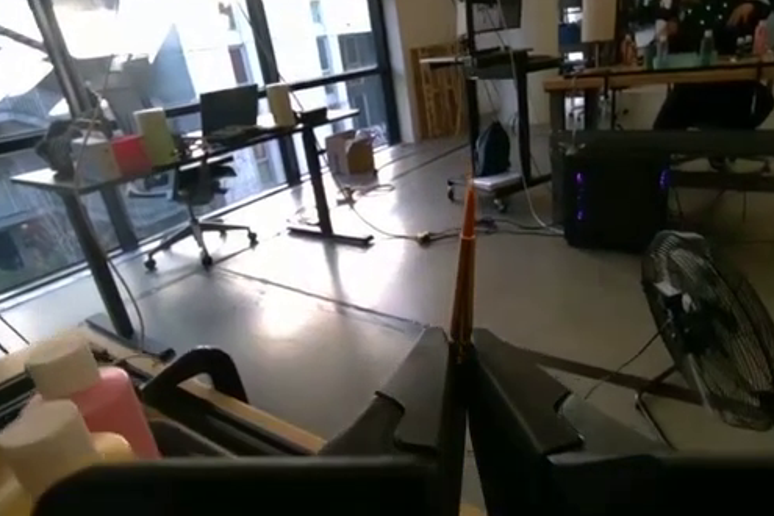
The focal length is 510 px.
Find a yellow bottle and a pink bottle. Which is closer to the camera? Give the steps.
Yellow bottle: at (49, 446), depth ~ 19.0 cm
Pink bottle: at (69, 377), depth ~ 24.6 cm
Compare the depths: 19.0 < 24.6
Answer: yellow bottle
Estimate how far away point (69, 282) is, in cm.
301.7
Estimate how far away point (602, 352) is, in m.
1.869
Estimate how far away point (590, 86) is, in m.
2.609
